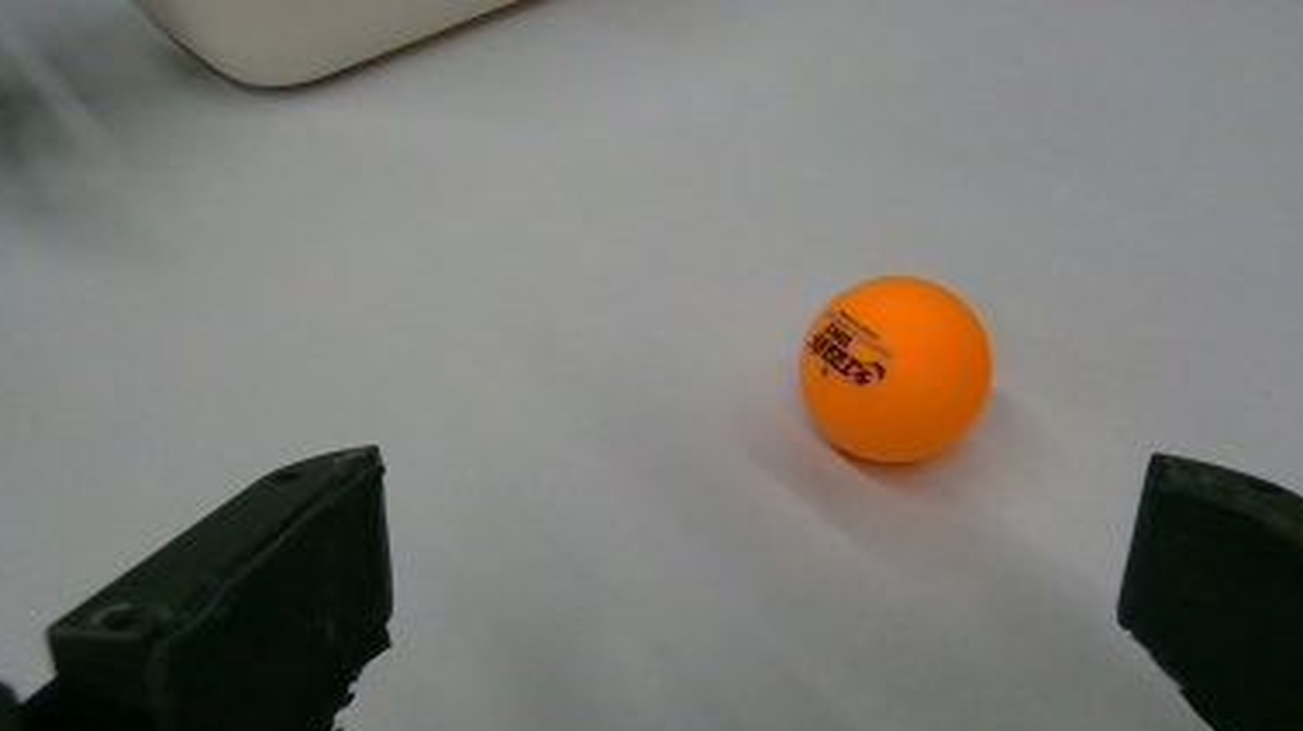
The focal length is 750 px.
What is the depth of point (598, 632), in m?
0.15
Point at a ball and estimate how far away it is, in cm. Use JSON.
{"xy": [894, 367], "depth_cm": 14.4}
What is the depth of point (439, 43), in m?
0.32
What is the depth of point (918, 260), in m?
0.21
